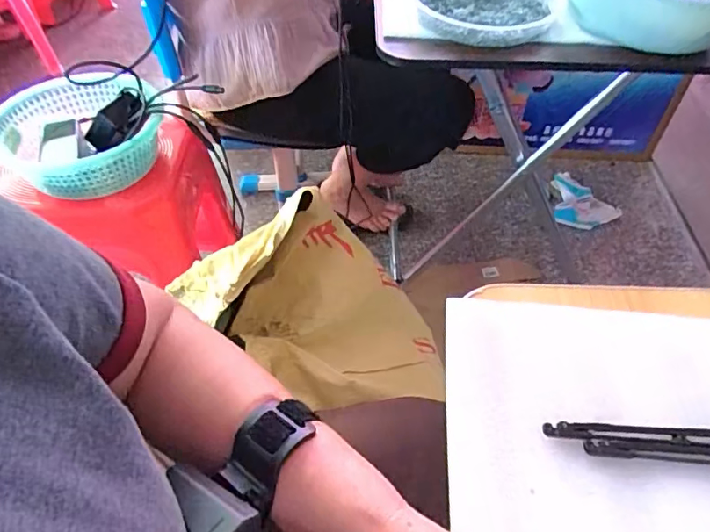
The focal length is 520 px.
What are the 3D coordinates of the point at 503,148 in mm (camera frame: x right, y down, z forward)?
(485, -386, 1666)

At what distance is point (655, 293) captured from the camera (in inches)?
16.53

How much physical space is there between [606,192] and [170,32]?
4.247ft

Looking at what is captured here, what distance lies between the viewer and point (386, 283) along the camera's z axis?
0.840 m

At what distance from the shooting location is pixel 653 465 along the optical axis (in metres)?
0.324

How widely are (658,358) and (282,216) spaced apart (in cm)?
41.7

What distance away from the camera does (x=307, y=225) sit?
64.7cm

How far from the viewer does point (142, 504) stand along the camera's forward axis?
216 millimetres

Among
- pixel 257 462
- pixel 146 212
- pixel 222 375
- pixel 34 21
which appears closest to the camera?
pixel 257 462

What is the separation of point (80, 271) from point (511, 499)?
27.6 cm

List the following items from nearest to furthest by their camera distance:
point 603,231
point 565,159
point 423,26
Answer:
point 423,26 → point 603,231 → point 565,159

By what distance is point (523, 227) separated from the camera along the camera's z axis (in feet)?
4.837

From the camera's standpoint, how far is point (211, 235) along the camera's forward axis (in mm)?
1152

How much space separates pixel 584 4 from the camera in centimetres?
71.0

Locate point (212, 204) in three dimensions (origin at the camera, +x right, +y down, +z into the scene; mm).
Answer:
(-307, -135, 1107)

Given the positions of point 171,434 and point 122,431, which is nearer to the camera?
point 122,431

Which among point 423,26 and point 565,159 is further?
point 565,159

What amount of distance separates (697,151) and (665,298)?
62.80 inches

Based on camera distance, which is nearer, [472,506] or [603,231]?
[472,506]

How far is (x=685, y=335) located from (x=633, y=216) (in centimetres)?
128.7

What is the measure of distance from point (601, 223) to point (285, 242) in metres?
1.148

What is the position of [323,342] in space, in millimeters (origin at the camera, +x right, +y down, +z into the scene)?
(-44, 106, 730)

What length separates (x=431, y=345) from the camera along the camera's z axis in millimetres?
824
